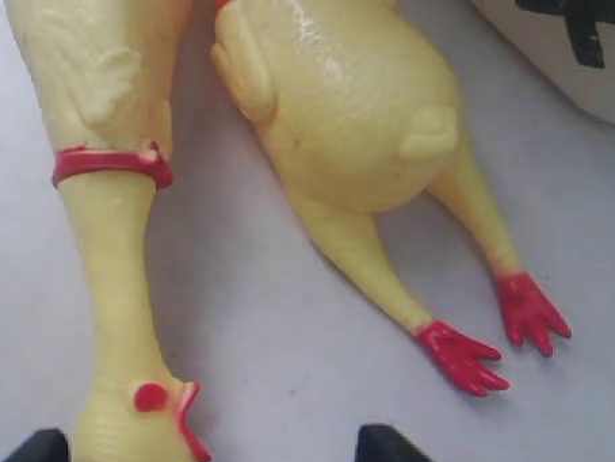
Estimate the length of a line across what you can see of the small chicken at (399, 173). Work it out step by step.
Physical size ≈ 8.8 cm
Edges: (304, 227), (469, 135)
Size in the image = sqrt((469 - 304)^2 + (227 - 135)^2) = 189 px
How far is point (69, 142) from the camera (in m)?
0.268
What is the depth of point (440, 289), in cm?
33.8
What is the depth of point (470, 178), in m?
0.322
